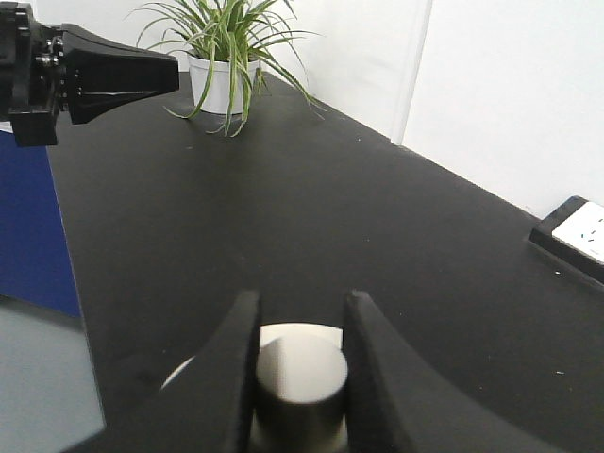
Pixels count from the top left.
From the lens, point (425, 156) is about 104.3 cm away.
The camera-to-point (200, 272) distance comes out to 58.4 cm.
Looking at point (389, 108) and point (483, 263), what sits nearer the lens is point (483, 263).
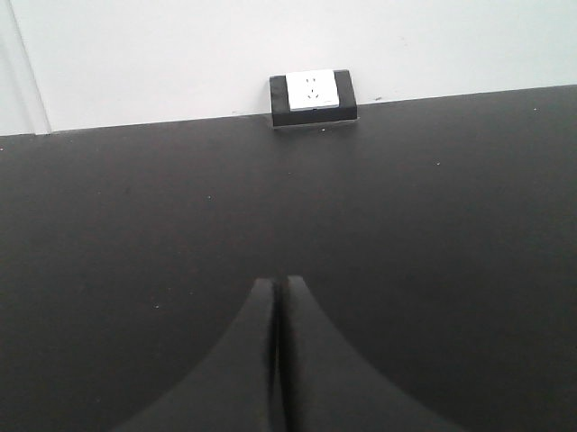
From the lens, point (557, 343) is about 29.2 cm away.
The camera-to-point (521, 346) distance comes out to 29.1 cm.
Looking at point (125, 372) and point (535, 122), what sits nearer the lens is point (125, 372).
